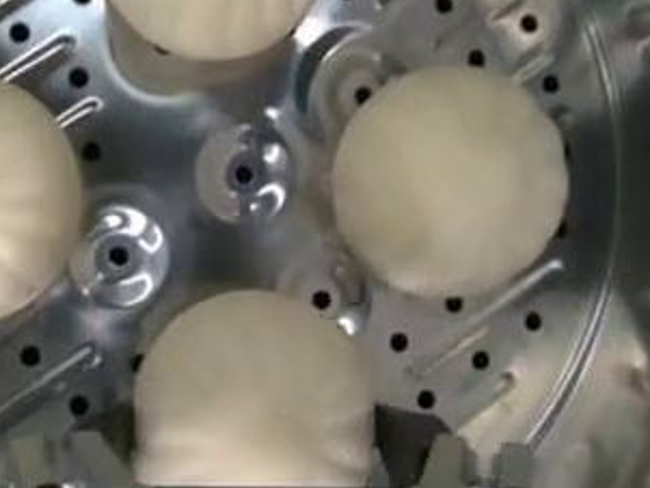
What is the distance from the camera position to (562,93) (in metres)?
0.27

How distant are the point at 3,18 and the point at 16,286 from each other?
0.10 m

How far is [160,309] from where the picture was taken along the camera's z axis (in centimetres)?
24.2

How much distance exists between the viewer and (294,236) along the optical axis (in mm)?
252

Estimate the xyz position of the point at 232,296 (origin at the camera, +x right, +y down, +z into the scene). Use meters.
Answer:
(-0.032, 0.018, 0.235)

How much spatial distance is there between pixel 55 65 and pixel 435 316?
160mm

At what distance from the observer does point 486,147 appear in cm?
22.1

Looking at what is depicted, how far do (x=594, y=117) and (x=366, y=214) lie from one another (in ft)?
0.32

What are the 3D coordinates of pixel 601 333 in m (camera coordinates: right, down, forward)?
(0.097, 0.032, 0.267)

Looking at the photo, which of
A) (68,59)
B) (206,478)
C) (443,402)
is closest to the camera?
(206,478)

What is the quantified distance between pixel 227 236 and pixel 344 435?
3.07 inches

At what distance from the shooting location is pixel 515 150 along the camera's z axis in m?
0.22

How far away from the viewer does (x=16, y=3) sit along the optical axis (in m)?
0.23

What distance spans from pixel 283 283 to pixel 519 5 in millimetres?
132

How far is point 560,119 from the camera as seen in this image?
0.27 meters

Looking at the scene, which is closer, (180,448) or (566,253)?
(180,448)

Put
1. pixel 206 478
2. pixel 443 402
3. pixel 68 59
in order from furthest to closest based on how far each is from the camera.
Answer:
pixel 443 402 → pixel 68 59 → pixel 206 478

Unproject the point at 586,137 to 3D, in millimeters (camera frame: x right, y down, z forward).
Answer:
(92, -38, 269)

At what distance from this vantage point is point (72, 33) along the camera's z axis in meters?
0.23

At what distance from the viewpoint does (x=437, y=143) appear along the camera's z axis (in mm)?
221

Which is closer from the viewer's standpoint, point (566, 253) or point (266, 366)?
point (266, 366)

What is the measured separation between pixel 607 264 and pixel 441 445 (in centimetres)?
11.9
